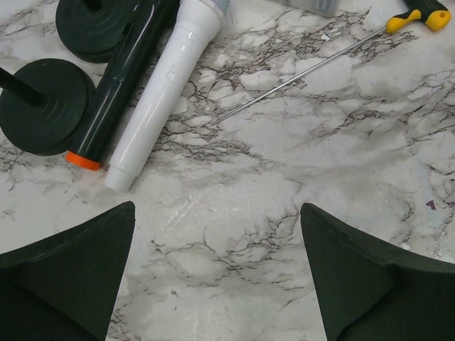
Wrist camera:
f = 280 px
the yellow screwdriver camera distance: 270 millimeters.
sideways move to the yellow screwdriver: Right by 203 millimeters.
